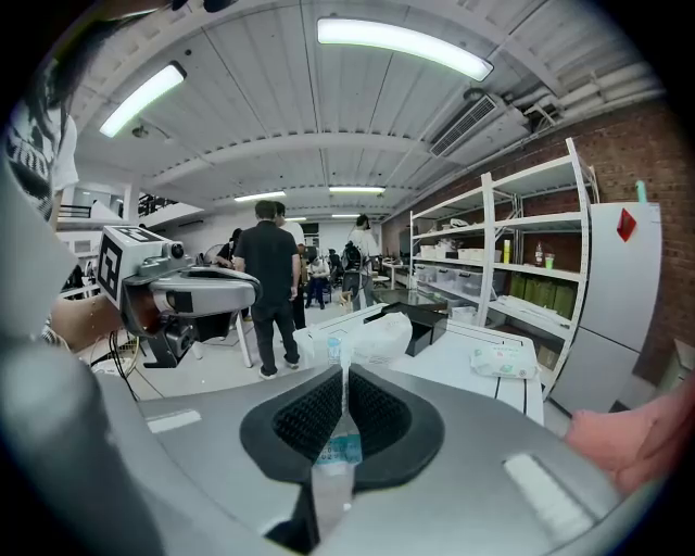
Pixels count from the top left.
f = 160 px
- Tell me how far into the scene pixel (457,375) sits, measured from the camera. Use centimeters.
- 36.5 cm
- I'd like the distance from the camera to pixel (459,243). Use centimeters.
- 226.8 cm
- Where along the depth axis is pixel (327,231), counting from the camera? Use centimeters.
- 544.3 cm
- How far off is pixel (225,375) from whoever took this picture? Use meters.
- 1.306 m
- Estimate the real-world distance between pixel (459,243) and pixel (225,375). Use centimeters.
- 353.6 cm
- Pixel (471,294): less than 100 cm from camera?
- no
